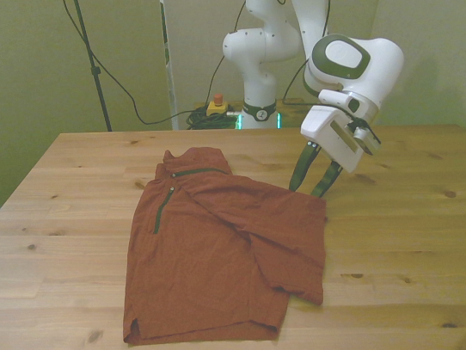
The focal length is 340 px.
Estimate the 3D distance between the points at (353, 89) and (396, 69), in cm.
8.7
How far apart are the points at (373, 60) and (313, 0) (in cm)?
21.1
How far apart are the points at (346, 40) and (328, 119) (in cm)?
16.6
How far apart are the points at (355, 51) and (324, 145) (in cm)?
19.0
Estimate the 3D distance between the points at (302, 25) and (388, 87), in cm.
25.7
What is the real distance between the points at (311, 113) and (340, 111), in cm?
5.0
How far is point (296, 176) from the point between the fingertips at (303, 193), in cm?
5.4
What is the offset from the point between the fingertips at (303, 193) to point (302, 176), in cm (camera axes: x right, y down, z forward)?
-1.5, -3.8, -4.1
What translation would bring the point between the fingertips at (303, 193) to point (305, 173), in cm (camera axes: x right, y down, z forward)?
-0.8, -4.4, -4.0
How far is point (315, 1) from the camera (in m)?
0.751
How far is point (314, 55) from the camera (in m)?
0.668
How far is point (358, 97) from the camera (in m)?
0.642
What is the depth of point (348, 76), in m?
0.647
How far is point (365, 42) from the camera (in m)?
0.660
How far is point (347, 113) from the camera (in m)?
0.628
